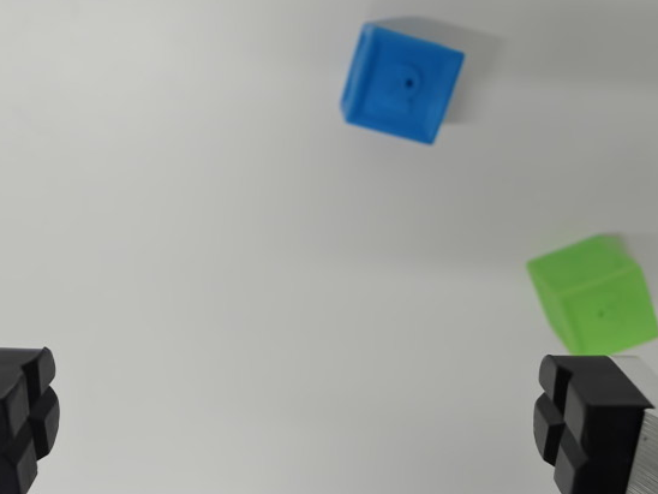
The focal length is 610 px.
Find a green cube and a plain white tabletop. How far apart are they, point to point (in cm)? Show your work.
Green cube: at (594, 295), depth ~ 37.5 cm
Plain white tabletop: at (156, 158), depth ~ 40.8 cm
Gap in the image plane ~ 29.0 cm
Depth gap = 40.8 - 37.5 = 3.3 cm
Total distance = sqrt(gap in the image plane**2 + depth gap**2) = sqrt(29.0**2 + 3.3**2) = 29.2 cm
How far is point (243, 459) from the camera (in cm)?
48.0
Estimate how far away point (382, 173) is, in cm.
40.9
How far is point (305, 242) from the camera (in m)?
0.425
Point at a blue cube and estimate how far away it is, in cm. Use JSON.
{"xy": [401, 81], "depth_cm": 34.3}
